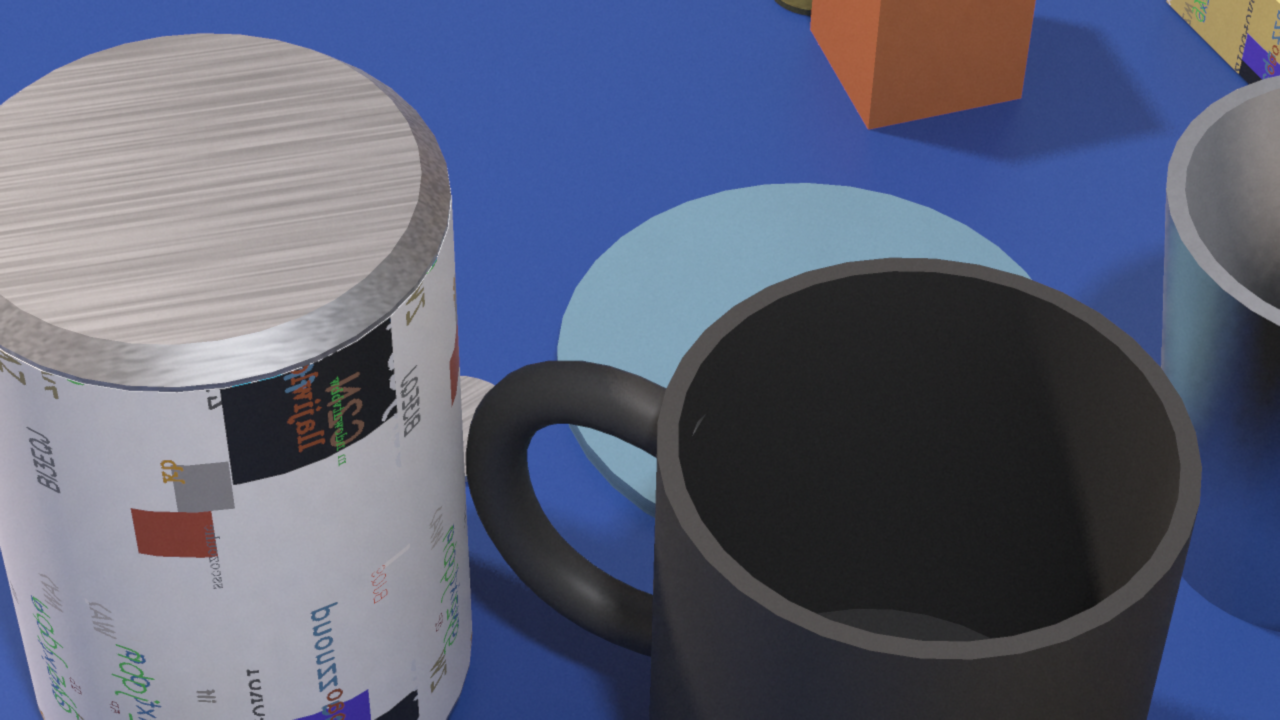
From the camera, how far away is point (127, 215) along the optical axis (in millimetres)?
381

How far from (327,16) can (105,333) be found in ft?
0.768

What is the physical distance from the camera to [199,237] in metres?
0.378

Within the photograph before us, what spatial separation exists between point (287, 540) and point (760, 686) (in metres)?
0.071

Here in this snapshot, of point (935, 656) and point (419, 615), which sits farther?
point (419, 615)

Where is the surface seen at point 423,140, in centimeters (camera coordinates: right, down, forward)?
(-3.1, -3.2, 39.5)

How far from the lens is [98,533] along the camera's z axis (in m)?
0.388

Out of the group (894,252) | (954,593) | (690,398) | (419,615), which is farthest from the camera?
(894,252)

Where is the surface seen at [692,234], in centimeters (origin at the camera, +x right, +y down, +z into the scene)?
(1.0, -2.5, 53.5)

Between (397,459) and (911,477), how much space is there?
0.094 meters

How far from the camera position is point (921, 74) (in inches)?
21.95

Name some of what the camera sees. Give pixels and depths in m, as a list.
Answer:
- mug [877, 502]: 0.449 m

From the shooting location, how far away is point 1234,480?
448 mm

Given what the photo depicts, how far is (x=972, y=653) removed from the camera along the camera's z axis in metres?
0.360

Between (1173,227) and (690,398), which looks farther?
(1173,227)

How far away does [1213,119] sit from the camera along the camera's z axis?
1.465 feet

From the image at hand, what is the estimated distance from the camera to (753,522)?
0.442 metres

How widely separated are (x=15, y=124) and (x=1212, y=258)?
18.3cm
